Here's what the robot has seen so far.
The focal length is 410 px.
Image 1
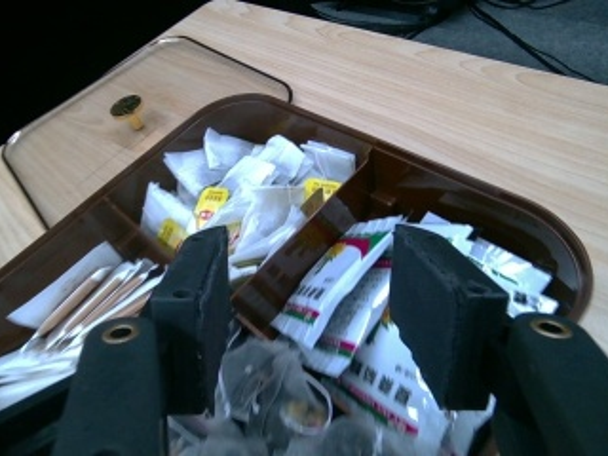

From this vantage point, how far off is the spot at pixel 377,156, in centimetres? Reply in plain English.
It's about 24.8 centimeters away.
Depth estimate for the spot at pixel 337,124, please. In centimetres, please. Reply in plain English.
Depth: 26.1 centimeters.
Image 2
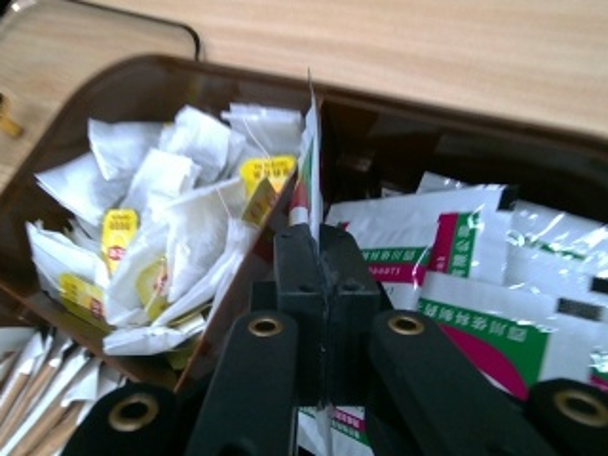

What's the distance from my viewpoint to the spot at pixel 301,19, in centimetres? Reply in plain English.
That's 27.0 centimeters.
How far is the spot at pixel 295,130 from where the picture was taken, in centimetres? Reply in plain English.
17.7 centimeters, roughly.
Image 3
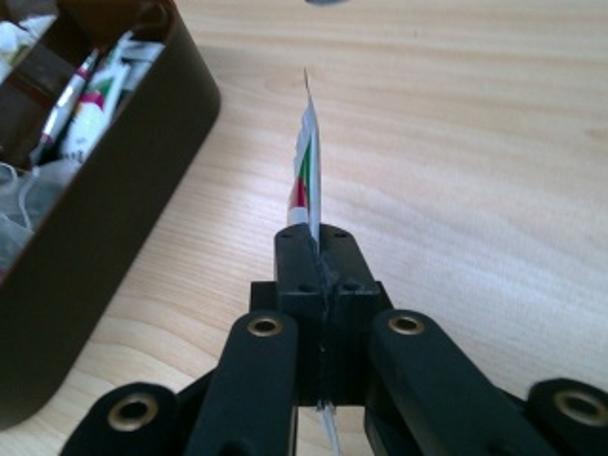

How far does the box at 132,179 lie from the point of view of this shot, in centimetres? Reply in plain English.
That's 21.1 centimeters.
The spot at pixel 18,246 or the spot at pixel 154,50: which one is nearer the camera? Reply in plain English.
I'd say the spot at pixel 18,246.
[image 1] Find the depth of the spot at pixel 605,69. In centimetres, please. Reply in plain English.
127.1 centimeters from the camera.
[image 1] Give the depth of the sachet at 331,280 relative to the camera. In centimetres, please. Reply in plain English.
Estimated at 22.1 centimeters.
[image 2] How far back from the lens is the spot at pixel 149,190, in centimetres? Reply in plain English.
17.0 centimeters from the camera.
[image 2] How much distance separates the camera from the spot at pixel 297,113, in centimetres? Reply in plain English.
Estimated at 17.8 centimeters.
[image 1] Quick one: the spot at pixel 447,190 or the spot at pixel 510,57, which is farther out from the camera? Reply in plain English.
The spot at pixel 510,57 lies farther out.
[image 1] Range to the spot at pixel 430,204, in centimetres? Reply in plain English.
That's 24.5 centimeters.
